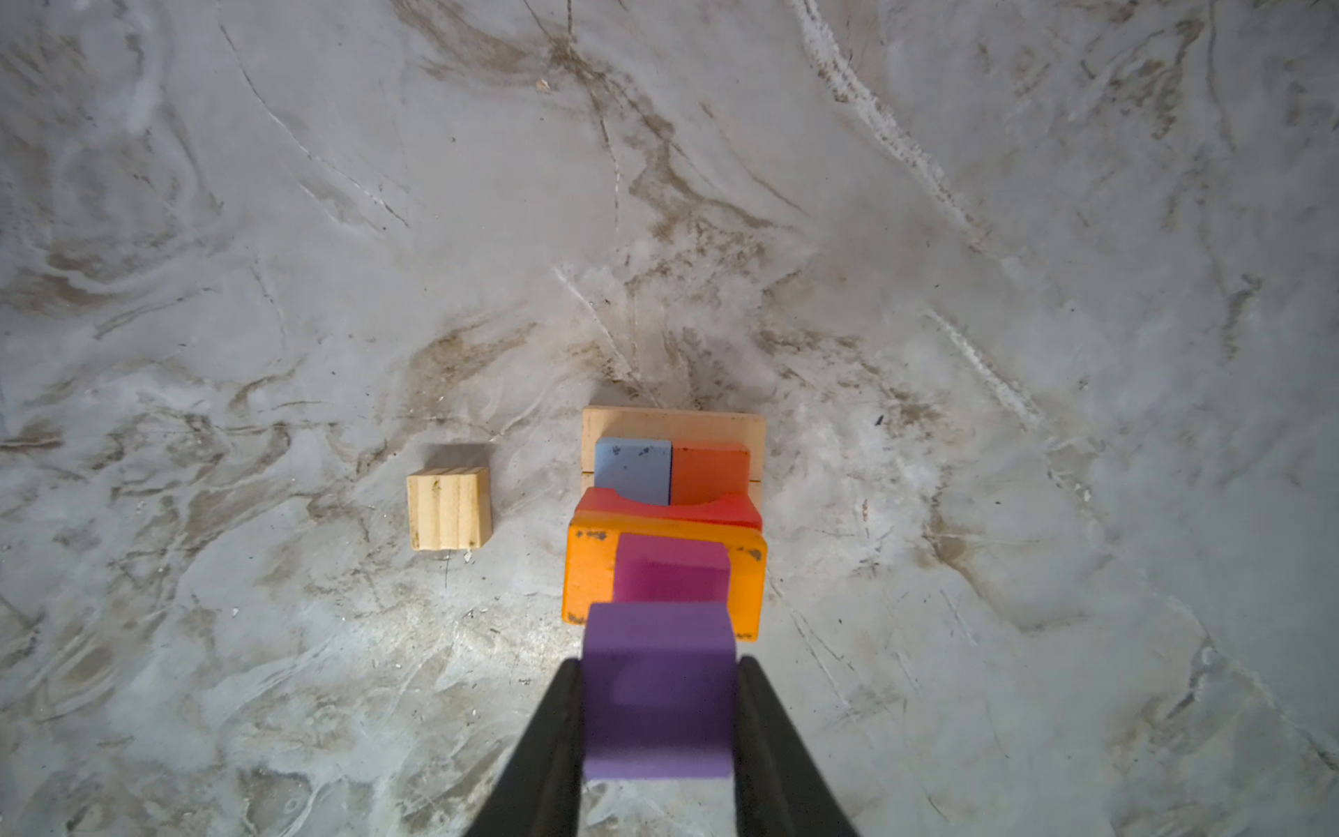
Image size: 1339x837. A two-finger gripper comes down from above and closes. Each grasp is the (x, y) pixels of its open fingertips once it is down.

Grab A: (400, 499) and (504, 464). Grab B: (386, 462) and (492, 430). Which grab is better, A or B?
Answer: A

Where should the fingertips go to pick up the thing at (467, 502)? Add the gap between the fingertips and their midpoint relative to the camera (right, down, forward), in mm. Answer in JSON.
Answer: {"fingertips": [[398, 504], [515, 503]], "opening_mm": 51, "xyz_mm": [-88, 36, 205]}

